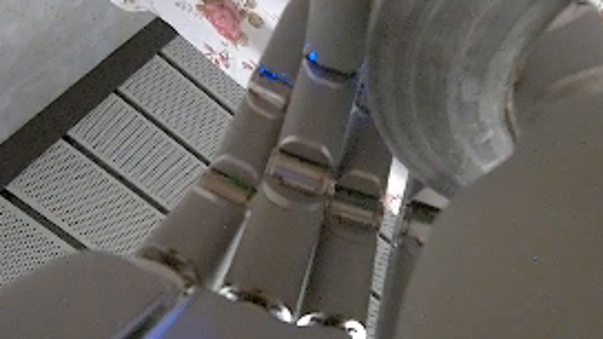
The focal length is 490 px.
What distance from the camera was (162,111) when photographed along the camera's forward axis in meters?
1.52

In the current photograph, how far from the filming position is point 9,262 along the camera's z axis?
3.895 feet

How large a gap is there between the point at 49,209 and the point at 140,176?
0.753 ft

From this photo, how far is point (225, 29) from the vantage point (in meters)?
0.73

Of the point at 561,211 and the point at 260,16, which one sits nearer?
the point at 561,211

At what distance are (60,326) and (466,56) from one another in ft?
0.23

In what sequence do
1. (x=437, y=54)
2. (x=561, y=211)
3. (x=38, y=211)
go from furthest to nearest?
1. (x=38, y=211)
2. (x=437, y=54)
3. (x=561, y=211)

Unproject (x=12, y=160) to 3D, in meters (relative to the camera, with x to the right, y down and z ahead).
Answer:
(-0.692, -0.014, 1.293)

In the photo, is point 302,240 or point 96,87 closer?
point 302,240

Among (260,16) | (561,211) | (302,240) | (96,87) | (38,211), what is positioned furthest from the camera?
(96,87)

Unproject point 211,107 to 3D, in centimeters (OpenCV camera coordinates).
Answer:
(-26.9, -17.4, 160.3)

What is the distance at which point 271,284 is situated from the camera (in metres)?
0.11

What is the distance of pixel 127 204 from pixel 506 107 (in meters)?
1.36

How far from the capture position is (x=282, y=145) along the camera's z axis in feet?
0.40

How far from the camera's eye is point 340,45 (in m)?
0.12

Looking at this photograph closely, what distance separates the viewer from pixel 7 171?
1.28 m

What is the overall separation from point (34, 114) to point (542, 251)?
148.2cm

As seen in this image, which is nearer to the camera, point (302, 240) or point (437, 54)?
point (437, 54)

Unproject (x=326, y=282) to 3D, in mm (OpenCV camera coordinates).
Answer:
(7, 26, 118)

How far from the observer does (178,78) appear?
1.60 m

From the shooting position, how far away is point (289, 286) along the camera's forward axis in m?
0.11

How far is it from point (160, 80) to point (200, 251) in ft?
5.03

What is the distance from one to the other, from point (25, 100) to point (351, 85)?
133.2cm
